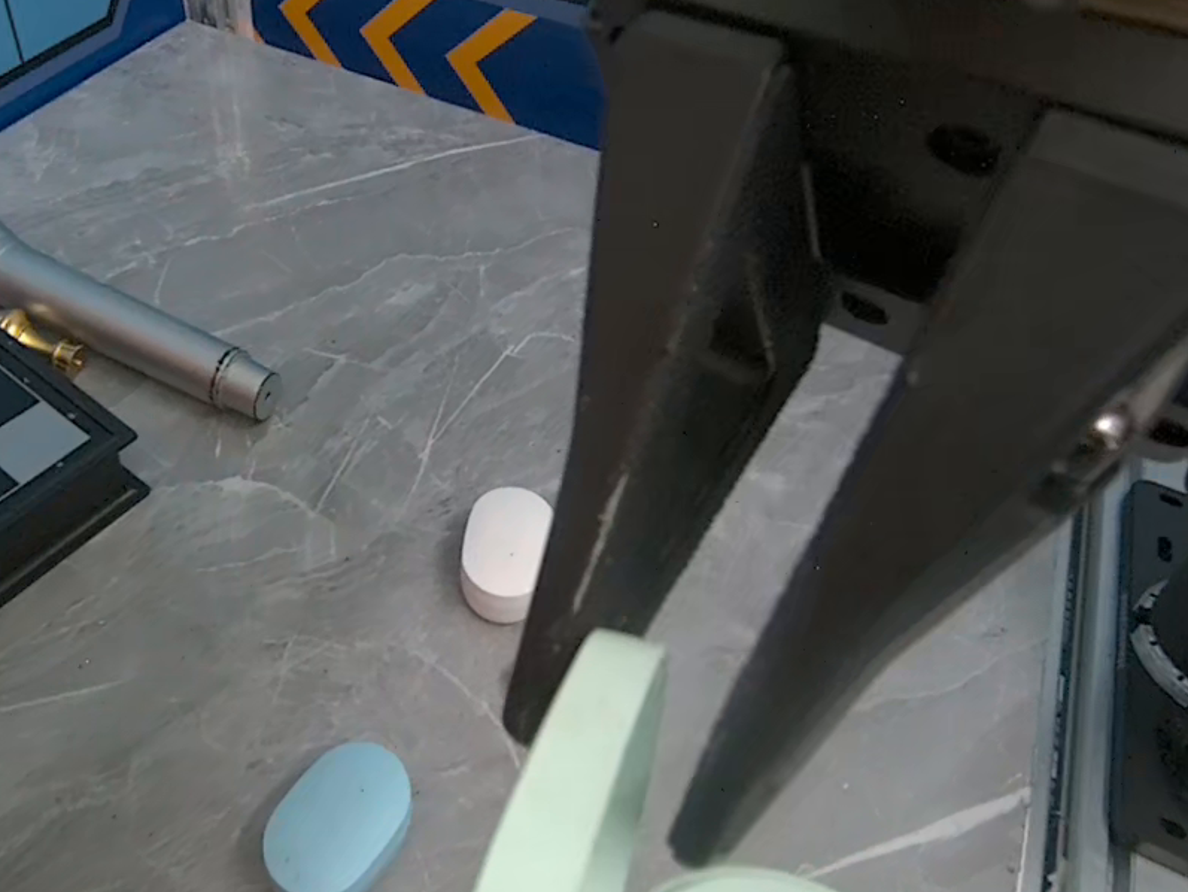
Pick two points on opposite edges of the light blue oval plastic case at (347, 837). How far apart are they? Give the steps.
True size ≈ 4.4 cm
Edge pixels: (289, 789), (386, 869)
Apparent size = sqrt((386 - 289)^2 + (869 - 789)^2) = 126 px
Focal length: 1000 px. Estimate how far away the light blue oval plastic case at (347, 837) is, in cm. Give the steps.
Depth = focal length * true size / apparent size = 1000 * 4.4 / 126 = 34.9 cm
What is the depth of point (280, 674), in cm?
42.6
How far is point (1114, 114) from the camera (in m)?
0.090
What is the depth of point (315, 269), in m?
0.618
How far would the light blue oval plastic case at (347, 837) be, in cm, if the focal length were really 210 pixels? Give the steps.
Depth = focal length * true size / apparent size = 210 * 4.4 / 126 = 7.3 cm
